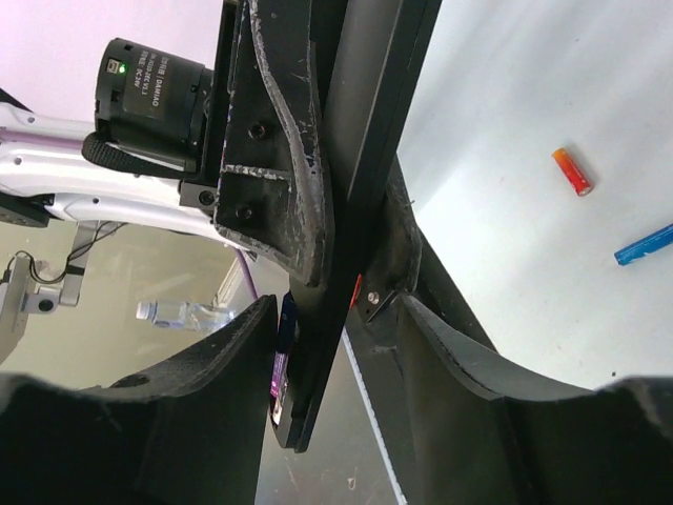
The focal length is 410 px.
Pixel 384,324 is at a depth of 0.45 m.
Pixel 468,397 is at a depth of 0.07 m.
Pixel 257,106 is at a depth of 0.14 m.
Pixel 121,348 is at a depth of 1.37 m.
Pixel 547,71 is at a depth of 0.35 m.
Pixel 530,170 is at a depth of 0.34 m.
